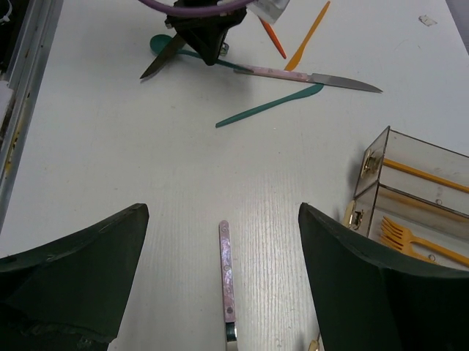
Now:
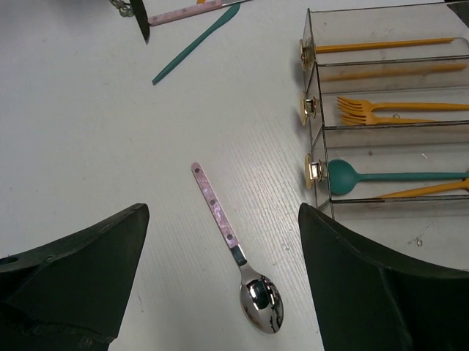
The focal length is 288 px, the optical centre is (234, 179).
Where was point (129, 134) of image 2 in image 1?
[174, 165]
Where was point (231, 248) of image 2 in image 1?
[226, 323]
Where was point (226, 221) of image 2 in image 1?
[232, 293]
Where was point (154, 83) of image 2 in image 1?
[216, 126]
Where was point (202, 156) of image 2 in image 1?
[233, 217]
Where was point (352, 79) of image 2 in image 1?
[403, 203]
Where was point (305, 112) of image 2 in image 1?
[350, 222]
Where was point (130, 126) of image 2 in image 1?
[178, 158]
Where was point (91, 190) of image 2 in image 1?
[118, 203]
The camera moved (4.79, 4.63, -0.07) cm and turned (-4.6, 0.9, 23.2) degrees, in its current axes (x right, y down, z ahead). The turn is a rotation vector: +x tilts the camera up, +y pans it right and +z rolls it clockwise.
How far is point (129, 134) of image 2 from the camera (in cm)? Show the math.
Same point in image 1: (174, 165)
Lens distortion: small
With the camera's turn undone = (174, 165) rotated by (4.6, -0.9, -23.2) degrees = (164, 168)
Shift in x = 164 − 129 = 35 px
Pixels from centre = 164 − 234 = -70 px
Depth = (focal length × move right − pixels from centre × move ahead) / shift = (288 × 4.79 − (-70) × (-0.07)) / 35 = (1379.52 − 4.9) / 35 = 1374.62 / 35 = 39.3 cm
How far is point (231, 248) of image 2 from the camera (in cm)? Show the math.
Same point in image 1: (226, 323)
Lens distortion: small
With the camera's turn undone = (226, 323) rotated by (4.6, -0.9, -23.2) degrees = (273, 288)
Shift in x = 273 − 231 = 42 px
Pixels from centre = 273 − 234 = 39 px
Depth = (focal length × move right − pixels from centre × move ahead) / shift = (288 × 4.79 − 39 × (-0.07)) / 42 = (1379.52 − (-2.73)) / 42 = 1382.25 / 42 = 32.9 cm
